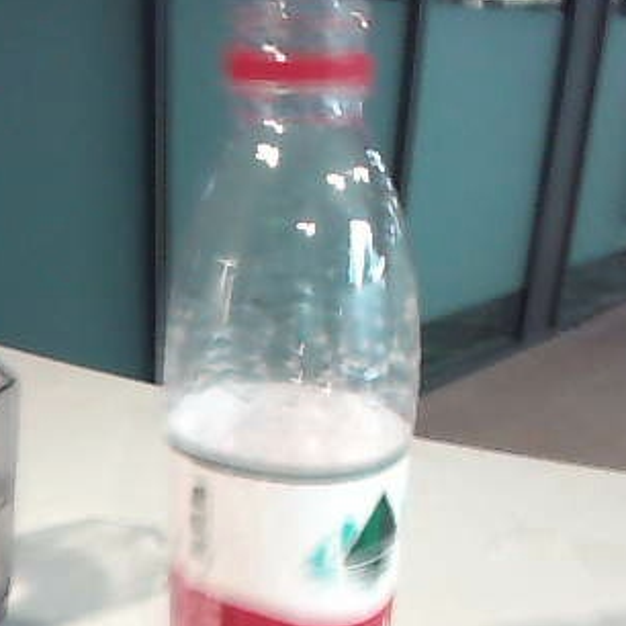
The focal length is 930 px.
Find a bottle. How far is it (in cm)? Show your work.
Location: (293, 301)
Opposite edges: (168, 424), (412, 424)
Apparent size = 412 - 168 = 244 px
Physical size ≈ 5.8 cm
Depth = focal length * physical size / apparent size = 930 * 5.8 / 244 = 22.1 cm
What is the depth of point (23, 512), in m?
0.478
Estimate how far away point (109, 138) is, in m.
1.889
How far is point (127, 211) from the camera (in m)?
1.980
